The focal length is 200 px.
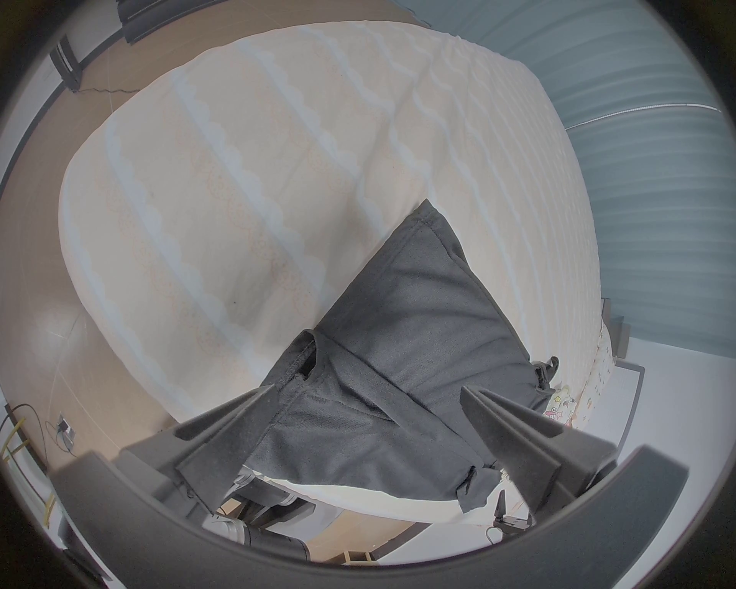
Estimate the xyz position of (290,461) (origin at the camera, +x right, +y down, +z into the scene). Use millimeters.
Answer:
(-70, 153, 143)

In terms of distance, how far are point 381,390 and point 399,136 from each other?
24.6 cm

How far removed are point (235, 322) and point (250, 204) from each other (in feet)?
0.29

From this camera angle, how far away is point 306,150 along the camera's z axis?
137mm

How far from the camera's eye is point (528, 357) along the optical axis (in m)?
0.29

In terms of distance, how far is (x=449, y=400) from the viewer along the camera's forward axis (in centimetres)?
21.6

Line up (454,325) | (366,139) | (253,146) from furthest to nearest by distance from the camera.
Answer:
(454,325) > (366,139) > (253,146)

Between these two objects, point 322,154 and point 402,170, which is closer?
point 322,154

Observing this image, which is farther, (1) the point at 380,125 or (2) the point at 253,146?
(1) the point at 380,125

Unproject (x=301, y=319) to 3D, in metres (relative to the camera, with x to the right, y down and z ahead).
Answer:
(-0.050, 0.019, 0.147)

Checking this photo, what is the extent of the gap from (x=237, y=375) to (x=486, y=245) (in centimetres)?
29.8

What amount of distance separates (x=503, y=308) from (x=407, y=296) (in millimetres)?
181

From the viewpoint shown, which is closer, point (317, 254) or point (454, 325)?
point (317, 254)

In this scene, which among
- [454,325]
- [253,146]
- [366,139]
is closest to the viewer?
[253,146]

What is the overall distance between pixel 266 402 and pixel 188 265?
114mm

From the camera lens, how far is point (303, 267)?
145 mm

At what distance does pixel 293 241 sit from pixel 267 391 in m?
0.10

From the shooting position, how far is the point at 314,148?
13.9 centimetres

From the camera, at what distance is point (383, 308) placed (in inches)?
6.45

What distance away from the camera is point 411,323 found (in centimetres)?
17.7

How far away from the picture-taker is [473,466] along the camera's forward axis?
0.855ft

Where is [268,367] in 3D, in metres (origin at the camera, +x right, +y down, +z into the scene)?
(-0.077, 0.058, 0.141)

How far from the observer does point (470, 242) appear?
0.704ft
